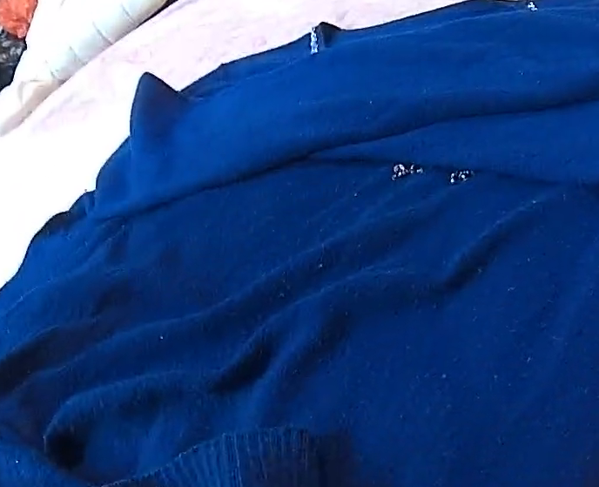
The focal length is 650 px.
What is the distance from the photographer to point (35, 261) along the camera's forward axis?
1.402 ft

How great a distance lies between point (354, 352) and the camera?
0.207 m

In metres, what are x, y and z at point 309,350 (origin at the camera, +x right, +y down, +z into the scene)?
(0.003, 0.034, 0.208)

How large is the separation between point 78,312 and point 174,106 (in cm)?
22.1

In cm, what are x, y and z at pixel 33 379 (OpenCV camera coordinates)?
(-12.1, 5.9, 27.4)

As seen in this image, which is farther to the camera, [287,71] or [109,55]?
[109,55]

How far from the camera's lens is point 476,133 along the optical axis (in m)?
0.297

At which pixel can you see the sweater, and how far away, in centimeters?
[412,260], 24.2 centimeters

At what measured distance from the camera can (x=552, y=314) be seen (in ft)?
0.632

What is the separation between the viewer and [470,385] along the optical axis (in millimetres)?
183

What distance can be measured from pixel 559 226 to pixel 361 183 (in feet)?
0.370

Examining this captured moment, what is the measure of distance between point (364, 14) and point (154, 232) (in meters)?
0.298

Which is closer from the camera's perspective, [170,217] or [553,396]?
[553,396]

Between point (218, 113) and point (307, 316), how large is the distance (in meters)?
0.273

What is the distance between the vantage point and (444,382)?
0.185m

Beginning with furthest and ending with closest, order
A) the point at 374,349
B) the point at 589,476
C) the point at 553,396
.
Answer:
the point at 374,349
the point at 553,396
the point at 589,476

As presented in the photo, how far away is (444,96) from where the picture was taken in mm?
325

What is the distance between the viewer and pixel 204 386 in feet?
0.684
